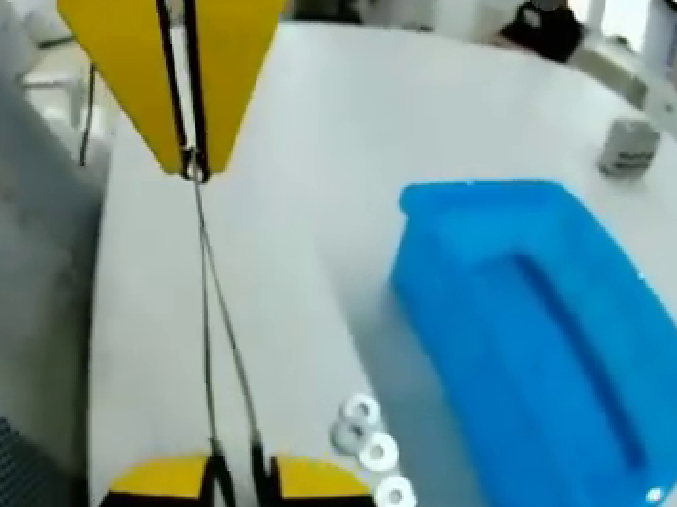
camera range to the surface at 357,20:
207 cm
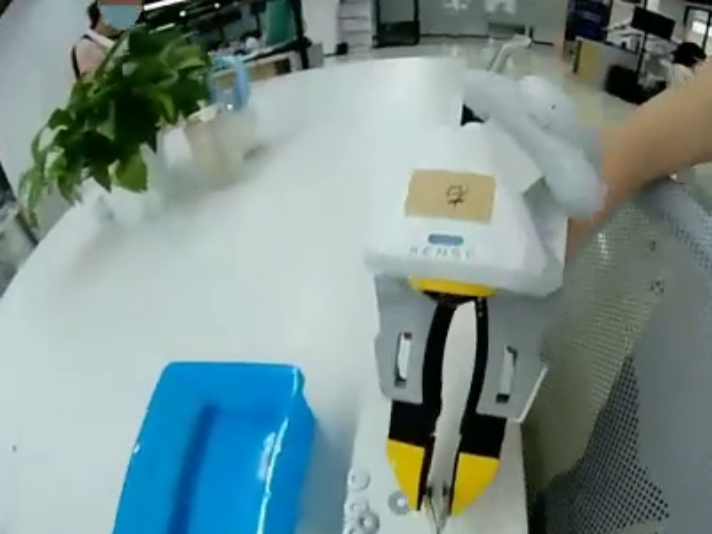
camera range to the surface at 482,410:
16 cm
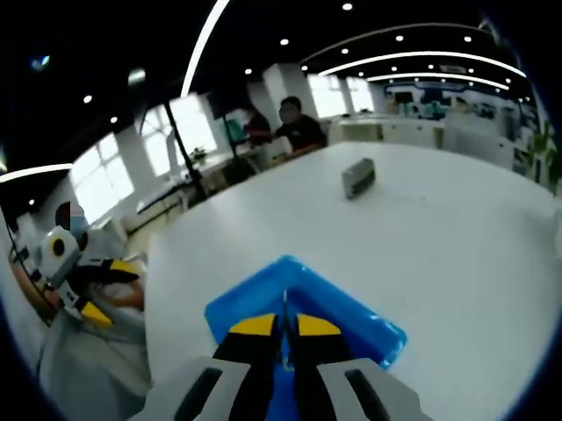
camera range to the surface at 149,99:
45 cm
